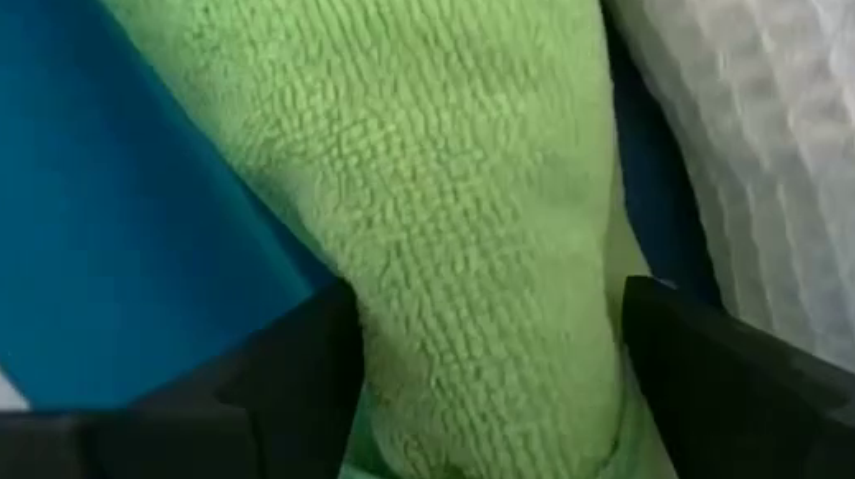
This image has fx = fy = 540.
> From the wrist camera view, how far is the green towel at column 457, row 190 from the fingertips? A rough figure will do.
3 centimeters
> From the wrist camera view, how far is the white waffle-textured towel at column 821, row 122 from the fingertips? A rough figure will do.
6 centimeters
